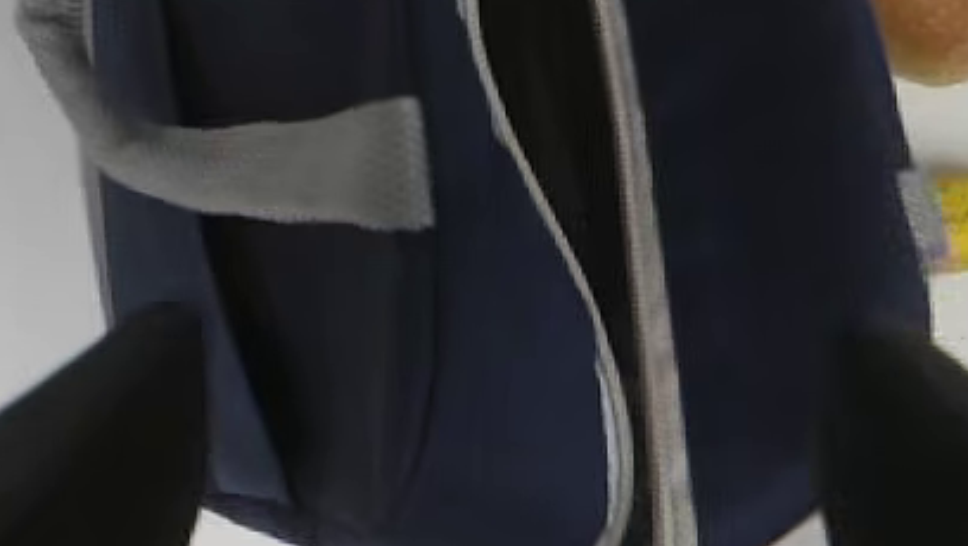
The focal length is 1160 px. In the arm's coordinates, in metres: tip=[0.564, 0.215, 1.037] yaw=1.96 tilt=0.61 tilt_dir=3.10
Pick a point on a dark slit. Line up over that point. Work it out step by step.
Dark slit: at (542, 34)
Spot straight below the gripper: (435, 394)
Gap right in the picture ≈ 0.014 m
Gap up in the picture ≈ 0.050 m
Picture right, in the arm's axes = (cos(yaw), sin(yaw)) = (cos(1.96), sin(1.96)) = (-0.379, 0.925)
Picture up, in the arm's axes = (-sin(yaw), cos(yaw)) = (-0.925, -0.379)
Move = gap right * picture right + gap up * picture up = 0.014 * (-0.379, 0.925) + 0.050 * (-0.925, -0.379) = (-0.052, -0.006) m
New position = tip + move = (0.564, 0.215) + (-0.052, -0.006) = (0.512, 0.209) m
Length of the move = sqrt((-0.052)^2 + (-0.006)^2) = 0.052 m
Lined up before moving (within 0.02 m)? 0.052 >= 0.02, so no
